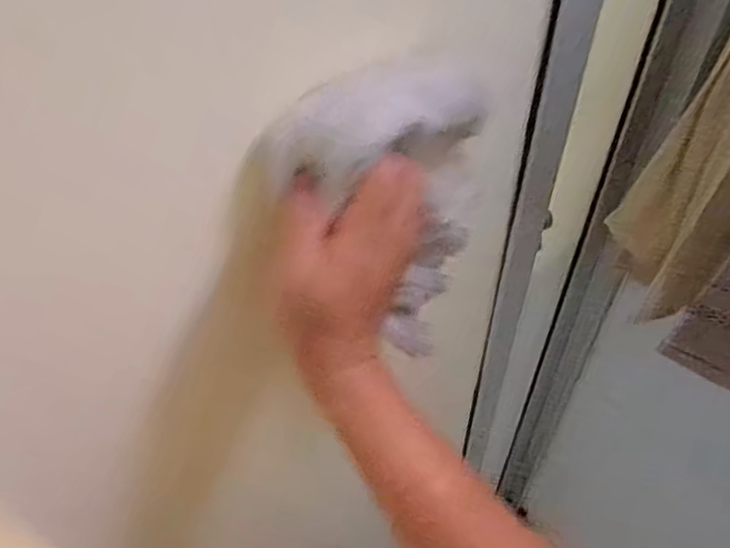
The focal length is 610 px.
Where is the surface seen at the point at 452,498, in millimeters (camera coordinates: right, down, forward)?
(49, 126, 326)

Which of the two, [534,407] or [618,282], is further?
[534,407]

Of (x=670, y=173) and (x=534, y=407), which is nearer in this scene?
(x=670, y=173)

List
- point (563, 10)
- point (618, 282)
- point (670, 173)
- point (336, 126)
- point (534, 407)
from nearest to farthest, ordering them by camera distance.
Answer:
point (336, 126), point (563, 10), point (670, 173), point (618, 282), point (534, 407)

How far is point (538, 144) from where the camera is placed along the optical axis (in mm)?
512

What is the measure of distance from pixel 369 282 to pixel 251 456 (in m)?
0.973

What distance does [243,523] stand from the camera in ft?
3.926

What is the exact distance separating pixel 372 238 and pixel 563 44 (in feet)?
0.763

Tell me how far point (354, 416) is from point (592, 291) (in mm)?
614

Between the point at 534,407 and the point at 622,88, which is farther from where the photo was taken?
the point at 534,407

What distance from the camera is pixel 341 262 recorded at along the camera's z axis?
33.4cm

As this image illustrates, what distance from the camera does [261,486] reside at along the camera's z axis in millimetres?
1218

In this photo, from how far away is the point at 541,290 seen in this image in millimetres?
824

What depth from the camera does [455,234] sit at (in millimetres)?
492

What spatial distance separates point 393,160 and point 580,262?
56.9 centimetres

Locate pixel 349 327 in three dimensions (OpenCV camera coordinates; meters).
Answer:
(-0.009, 0.031, 0.340)

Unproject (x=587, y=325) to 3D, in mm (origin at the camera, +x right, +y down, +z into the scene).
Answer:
(333, 78, 891)

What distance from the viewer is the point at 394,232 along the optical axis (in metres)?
0.353

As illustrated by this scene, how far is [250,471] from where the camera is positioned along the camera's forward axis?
1.212m

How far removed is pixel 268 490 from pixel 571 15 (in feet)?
3.479

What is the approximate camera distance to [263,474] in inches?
48.11

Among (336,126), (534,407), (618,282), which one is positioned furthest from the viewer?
(534,407)

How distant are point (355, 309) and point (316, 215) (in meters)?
0.055
